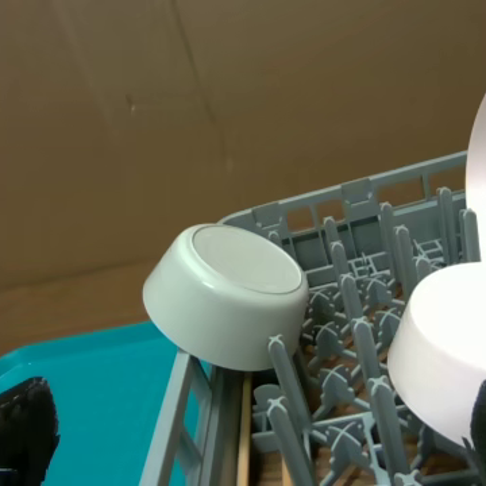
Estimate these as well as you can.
Along the camera's viewing axis, the teal tray near [105, 369] is 45.0 cm out.
Relative to the jaws, the side-to-side position of the teal tray near [105, 369] is 16.3 cm left.
